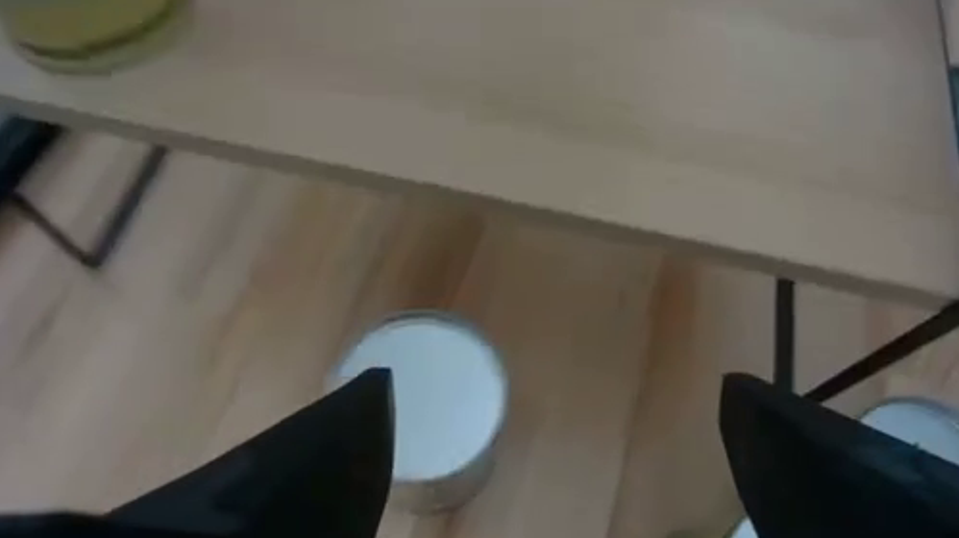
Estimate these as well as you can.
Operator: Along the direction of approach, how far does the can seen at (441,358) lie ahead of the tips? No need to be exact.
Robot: roughly 13 centimetres
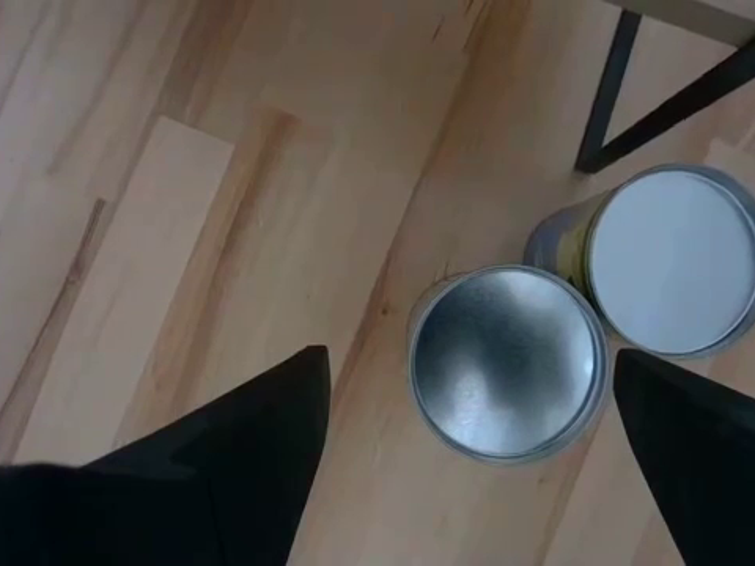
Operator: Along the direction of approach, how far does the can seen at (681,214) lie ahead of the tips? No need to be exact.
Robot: roughly 8 centimetres
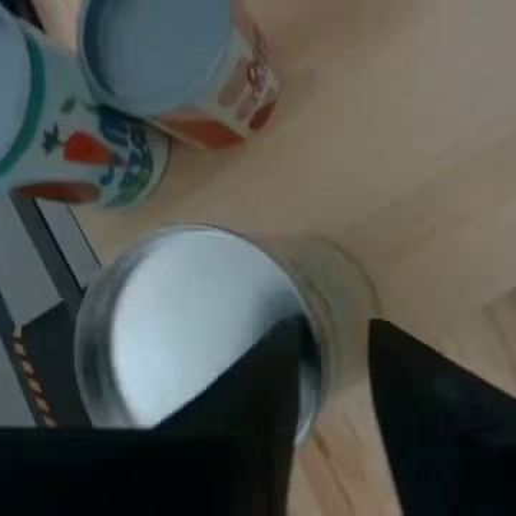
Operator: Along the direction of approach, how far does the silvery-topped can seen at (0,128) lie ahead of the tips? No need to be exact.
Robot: roughly 7 centimetres
